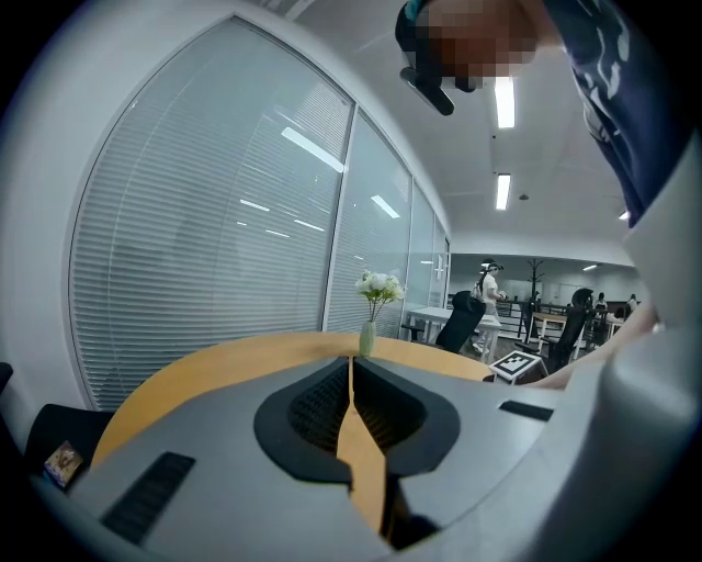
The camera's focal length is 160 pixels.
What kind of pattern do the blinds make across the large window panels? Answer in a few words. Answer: Thin horizontal stripes
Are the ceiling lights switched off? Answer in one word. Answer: No
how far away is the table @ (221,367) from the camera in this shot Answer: roughly 33.3 cm
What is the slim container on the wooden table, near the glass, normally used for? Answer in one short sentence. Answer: It is a vase, used for holding and displaying flowers.
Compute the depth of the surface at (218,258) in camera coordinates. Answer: roughly 50.1 cm
